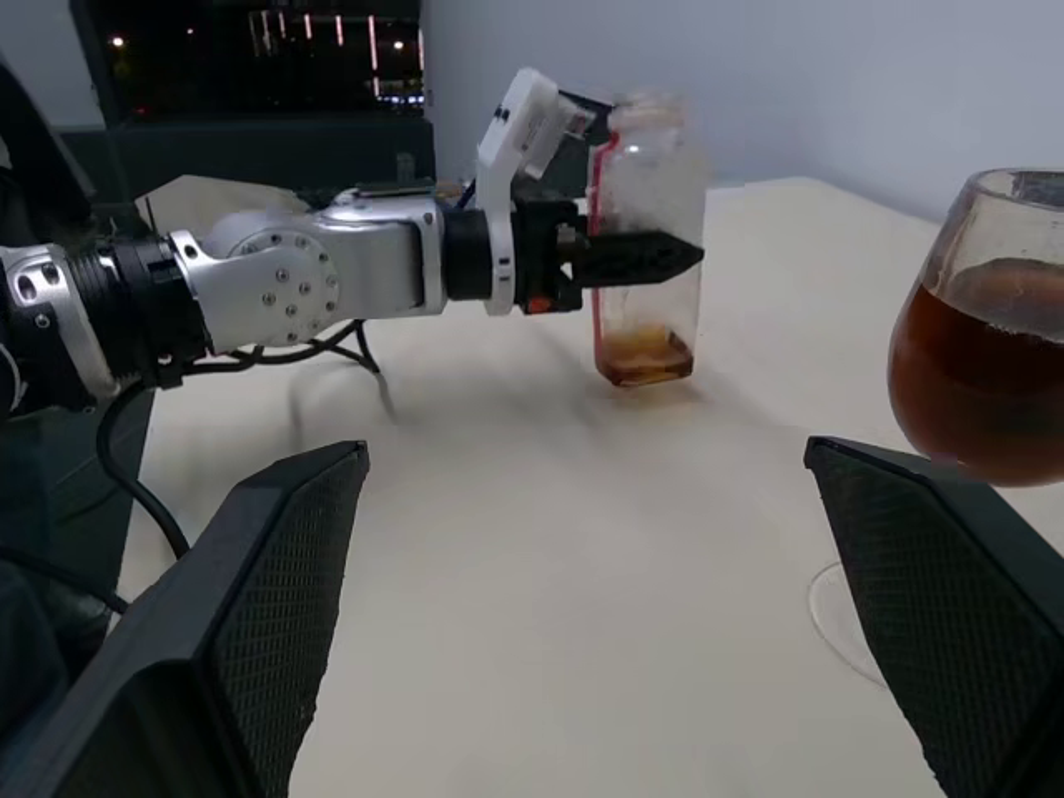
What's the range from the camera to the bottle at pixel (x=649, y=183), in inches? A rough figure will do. Approx. 13 in
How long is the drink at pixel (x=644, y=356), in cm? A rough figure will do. Approx. 6 cm
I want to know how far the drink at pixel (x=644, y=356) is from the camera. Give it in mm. Approx. 402 mm
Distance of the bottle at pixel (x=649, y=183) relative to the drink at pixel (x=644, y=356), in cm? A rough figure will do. Approx. 11 cm
